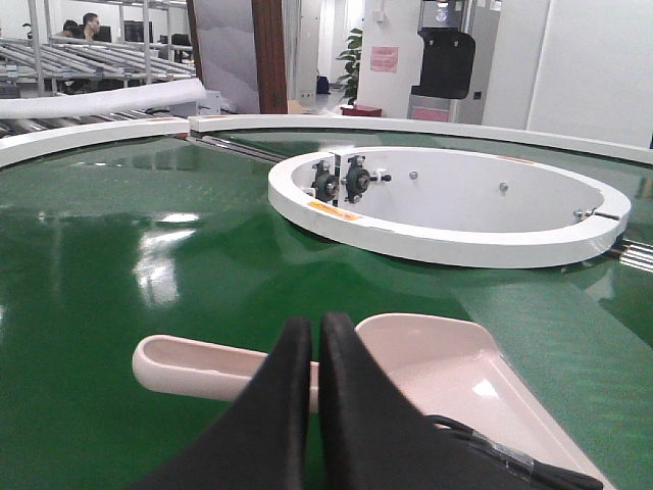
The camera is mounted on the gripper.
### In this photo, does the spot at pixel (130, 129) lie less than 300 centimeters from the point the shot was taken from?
Yes

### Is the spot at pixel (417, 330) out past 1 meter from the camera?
No

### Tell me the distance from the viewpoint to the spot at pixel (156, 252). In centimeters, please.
It's roughly 61.5 centimeters from the lens.

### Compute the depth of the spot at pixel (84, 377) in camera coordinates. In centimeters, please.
Maybe 38.6 centimeters.

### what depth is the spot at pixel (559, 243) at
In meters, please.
Looks like 0.621 meters.

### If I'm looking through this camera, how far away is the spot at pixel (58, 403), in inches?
Somewhere near 14.0 inches.

